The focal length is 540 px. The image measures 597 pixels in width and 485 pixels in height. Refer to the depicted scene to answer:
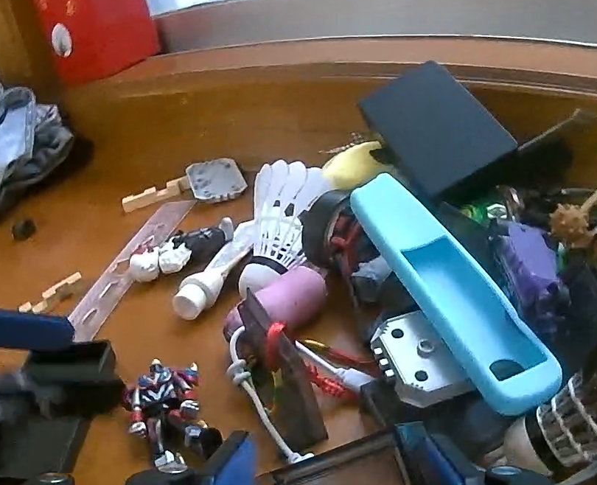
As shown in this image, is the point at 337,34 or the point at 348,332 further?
the point at 337,34

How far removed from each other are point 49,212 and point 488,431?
1.653ft

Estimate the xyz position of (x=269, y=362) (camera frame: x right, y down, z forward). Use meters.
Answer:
(-0.012, 0.048, 0.217)

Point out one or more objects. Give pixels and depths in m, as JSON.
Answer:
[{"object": "black box", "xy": [437, 133], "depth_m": 0.295}, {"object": "pink cylinder", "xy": [298, 295], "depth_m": 0.283}, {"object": "white shuttlecock", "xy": [279, 229], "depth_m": 0.324}, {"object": "long blue case", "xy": [444, 295], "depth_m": 0.229}, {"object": "red box", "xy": [91, 1], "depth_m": 0.580}]

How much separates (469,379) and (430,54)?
0.266m

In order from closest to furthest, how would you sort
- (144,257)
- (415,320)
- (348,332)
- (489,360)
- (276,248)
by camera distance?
1. (489,360)
2. (415,320)
3. (348,332)
4. (276,248)
5. (144,257)

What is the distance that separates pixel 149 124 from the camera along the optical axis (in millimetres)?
553

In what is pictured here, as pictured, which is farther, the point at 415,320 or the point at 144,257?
the point at 144,257

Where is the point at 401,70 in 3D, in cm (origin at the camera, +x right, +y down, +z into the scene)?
(7.1, -12.4, 37.3)

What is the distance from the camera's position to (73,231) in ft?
1.597

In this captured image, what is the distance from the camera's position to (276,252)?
316mm

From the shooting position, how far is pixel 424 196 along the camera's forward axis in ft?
0.936

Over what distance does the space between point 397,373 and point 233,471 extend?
0.118 meters

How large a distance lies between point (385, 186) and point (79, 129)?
0.494 metres

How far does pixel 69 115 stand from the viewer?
64.3cm

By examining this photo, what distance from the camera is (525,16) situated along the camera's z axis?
40.6 centimetres

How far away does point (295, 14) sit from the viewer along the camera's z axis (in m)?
0.543

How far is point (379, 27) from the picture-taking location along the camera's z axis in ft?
1.610
